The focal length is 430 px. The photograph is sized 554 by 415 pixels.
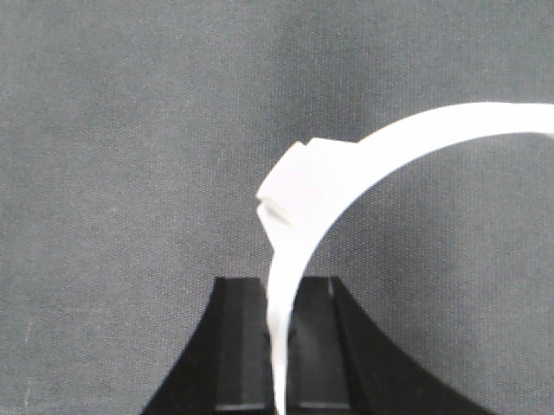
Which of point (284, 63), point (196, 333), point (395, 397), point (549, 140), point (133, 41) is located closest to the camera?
point (395, 397)

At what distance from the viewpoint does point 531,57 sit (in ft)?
0.873

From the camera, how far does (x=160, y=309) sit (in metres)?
0.295

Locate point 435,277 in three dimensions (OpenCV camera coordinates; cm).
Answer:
(9.8, 5.1, 26.5)

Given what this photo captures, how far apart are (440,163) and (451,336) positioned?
0.106 metres

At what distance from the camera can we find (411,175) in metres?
0.273

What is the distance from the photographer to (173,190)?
0.302 m

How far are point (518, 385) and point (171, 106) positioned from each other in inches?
11.12

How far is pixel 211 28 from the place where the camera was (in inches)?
12.14

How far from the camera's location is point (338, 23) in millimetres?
291

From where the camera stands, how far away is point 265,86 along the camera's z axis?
297 millimetres

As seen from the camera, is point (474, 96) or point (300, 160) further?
point (474, 96)

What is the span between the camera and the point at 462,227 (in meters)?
0.265

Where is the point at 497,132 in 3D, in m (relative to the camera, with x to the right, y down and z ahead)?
(0.056, -0.016, 0.110)

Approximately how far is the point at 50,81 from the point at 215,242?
0.179 meters

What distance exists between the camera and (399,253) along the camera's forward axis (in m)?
0.271

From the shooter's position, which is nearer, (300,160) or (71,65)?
(300,160)

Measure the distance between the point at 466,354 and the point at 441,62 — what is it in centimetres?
18.1

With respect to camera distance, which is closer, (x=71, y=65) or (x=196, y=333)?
(x=196, y=333)

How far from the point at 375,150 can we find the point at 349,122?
0.187m

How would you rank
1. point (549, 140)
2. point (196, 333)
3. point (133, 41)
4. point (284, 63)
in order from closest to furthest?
point (196, 333) → point (549, 140) → point (284, 63) → point (133, 41)

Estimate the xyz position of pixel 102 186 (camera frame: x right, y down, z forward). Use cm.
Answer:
(-12.6, -0.5, 31.1)
